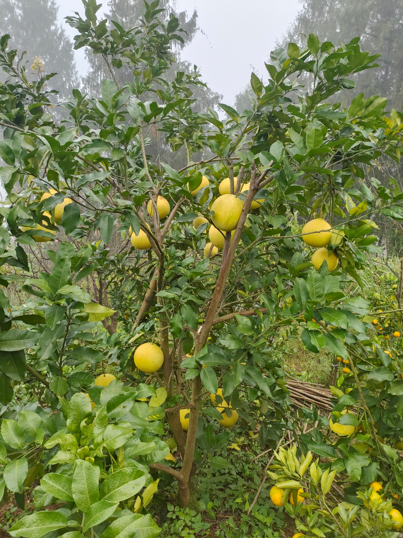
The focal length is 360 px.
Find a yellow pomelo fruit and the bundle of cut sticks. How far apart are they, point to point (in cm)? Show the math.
Yellow pomelo fruit: pixel (227, 212), depth: about 142.5 cm
Bundle of cut sticks: pixel (310, 395), depth: about 292.9 cm
Gap across the image: about 148.0 cm
Depth gap = 292.9 - 142.5 = 150.4 cm
Straight-line distance = sqrt(gap across the image^2 + depth gap^2) = sqrt(148.0^2 + 150.4^2) = 211.0 cm
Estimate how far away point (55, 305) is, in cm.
109.8
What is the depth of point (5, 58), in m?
2.210
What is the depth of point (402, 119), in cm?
145.7
